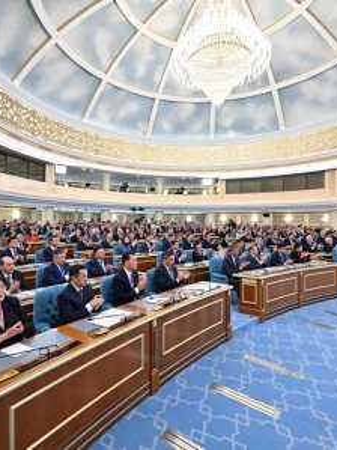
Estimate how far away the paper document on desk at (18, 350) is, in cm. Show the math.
Edge pixels: (0, 350), (33, 348)
Real size: about 27.2 cm
Apparent size = sqrt((33 - 0)^2 + (350 - 348)^2) = 33 px
Focal length: about 300 px
Depth = focal length * real size / apparent size = 300 * 27.2 / 33 = 247.3 cm
